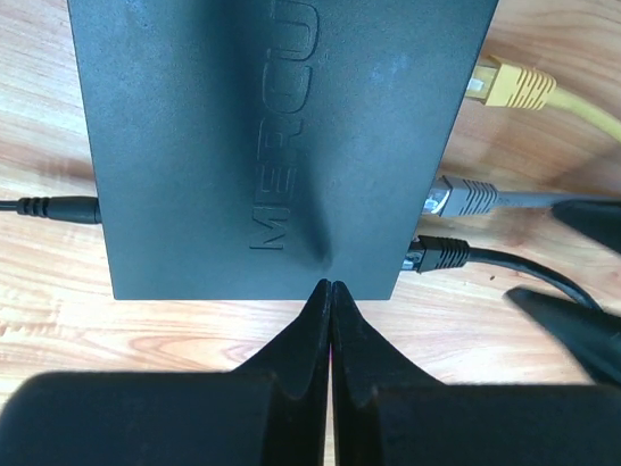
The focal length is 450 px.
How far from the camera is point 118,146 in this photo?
0.117 metres

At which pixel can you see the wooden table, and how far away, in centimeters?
(42,306), 18.3 centimeters

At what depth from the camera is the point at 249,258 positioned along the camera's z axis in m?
0.148

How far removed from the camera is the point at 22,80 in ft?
0.422

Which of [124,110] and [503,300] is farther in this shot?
[503,300]

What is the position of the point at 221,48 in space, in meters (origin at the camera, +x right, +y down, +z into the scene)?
(-0.021, -0.044, 0.106)

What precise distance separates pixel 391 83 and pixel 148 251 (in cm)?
8.8

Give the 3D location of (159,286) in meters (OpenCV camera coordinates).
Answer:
(-0.050, 0.018, 0.150)

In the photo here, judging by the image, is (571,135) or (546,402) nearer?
(546,402)

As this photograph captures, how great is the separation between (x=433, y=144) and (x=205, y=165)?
0.066 meters

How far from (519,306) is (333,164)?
0.301ft

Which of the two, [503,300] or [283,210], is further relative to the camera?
[503,300]

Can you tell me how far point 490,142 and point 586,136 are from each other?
40mm

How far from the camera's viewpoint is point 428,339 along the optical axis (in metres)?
0.236

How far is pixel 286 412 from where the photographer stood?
0.132 ft

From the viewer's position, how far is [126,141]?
117 mm

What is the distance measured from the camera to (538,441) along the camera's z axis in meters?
0.029

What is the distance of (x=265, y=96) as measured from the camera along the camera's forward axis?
0.114m
